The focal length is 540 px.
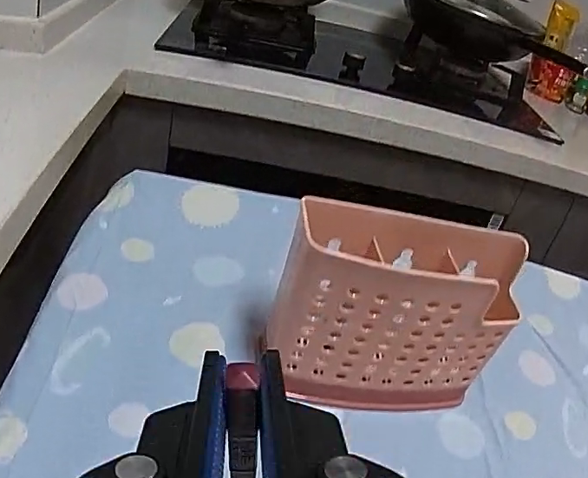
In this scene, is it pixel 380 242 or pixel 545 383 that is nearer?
pixel 380 242

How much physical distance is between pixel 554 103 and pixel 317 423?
4.305 feet

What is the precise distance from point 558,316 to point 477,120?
1.396 feet

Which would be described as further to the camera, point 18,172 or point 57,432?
point 18,172

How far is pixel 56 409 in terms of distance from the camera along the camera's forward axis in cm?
33.2

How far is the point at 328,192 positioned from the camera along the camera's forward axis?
2.816ft

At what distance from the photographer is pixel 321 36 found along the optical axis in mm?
1074

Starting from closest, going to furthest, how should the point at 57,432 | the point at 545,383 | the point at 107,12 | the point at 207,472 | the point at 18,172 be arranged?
the point at 207,472 → the point at 57,432 → the point at 18,172 → the point at 545,383 → the point at 107,12

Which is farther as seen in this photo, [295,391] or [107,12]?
[107,12]

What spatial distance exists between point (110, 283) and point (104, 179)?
375mm

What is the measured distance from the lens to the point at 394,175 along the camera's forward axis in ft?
2.75

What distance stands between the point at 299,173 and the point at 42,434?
0.60 m

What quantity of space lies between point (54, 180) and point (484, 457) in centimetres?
47.7

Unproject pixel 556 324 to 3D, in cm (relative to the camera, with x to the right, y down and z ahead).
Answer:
(30.7, 10.0, 56.4)

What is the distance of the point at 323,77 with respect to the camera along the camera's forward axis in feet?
2.76

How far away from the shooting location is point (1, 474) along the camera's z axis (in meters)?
0.28

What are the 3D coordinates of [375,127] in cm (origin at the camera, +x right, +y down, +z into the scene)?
(12.4, -16.6, 77.9)

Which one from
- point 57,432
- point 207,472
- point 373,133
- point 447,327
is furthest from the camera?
point 373,133

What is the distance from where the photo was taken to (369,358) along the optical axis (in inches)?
14.96

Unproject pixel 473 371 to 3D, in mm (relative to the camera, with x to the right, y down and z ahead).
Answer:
(150, 109, 417)

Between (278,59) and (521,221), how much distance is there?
0.51m

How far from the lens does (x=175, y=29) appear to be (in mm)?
889

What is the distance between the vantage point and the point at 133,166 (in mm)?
820
